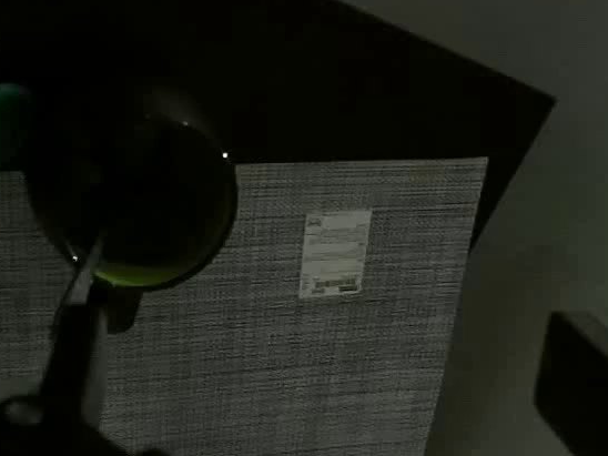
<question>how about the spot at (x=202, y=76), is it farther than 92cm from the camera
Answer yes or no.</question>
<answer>no</answer>
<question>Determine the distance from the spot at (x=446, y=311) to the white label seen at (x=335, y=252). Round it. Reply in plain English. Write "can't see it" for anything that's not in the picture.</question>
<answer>Roughly 11cm in a straight line.</answer>
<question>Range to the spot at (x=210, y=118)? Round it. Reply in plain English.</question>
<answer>Close to 43cm.</answer>
